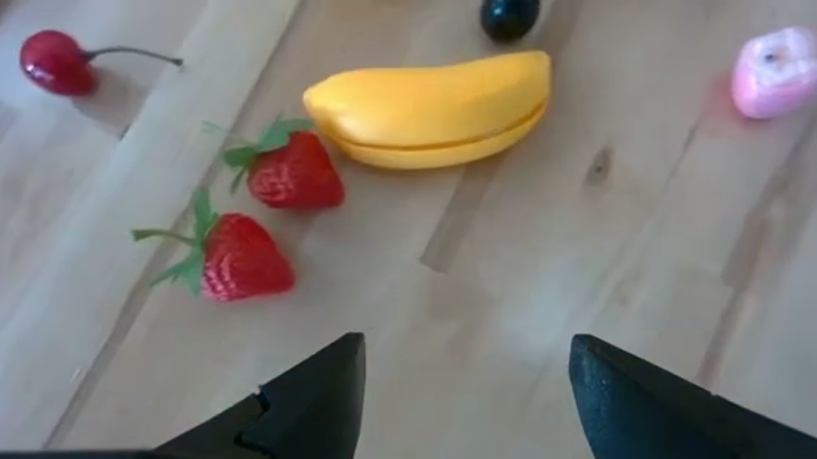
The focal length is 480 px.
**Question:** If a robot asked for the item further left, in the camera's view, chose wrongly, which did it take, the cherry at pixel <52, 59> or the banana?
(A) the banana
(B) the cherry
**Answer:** A

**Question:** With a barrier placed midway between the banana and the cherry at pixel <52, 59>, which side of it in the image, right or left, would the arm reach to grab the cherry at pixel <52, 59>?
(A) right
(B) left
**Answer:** B

